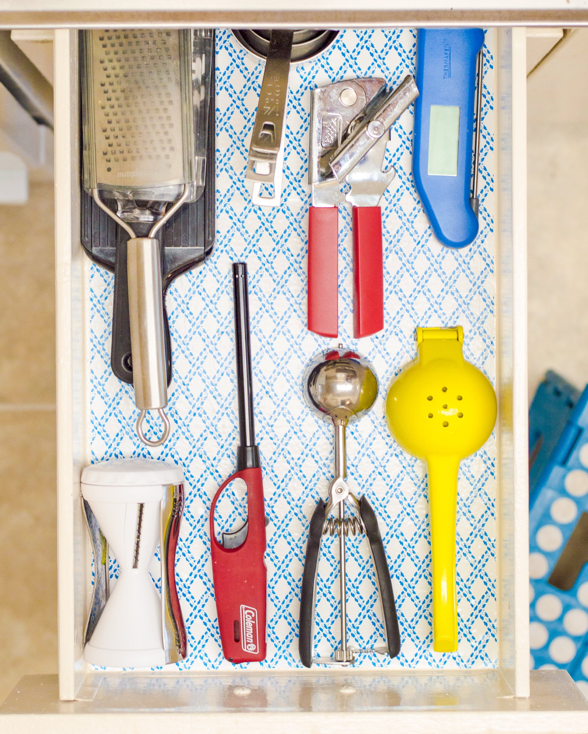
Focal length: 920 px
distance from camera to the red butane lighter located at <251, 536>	62 centimeters
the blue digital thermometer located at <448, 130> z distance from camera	63 centimeters
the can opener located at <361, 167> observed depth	64 centimeters
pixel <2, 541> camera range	83 centimeters
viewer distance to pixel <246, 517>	64 centimeters
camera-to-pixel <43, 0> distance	53 centimeters
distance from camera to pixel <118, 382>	65 centimeters
